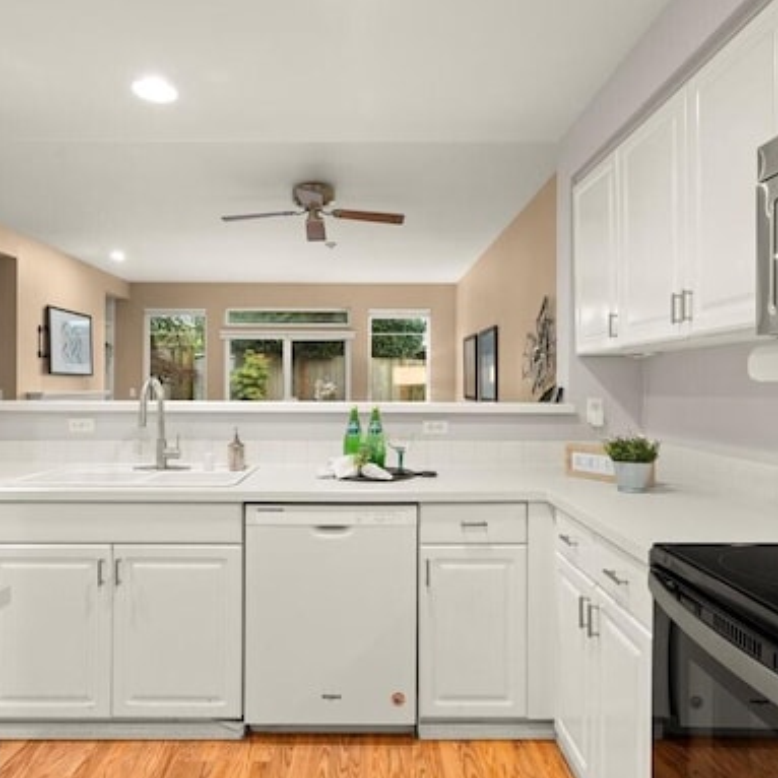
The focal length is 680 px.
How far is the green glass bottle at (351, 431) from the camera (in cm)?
272.3
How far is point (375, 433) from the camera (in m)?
2.648
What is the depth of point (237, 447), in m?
2.779
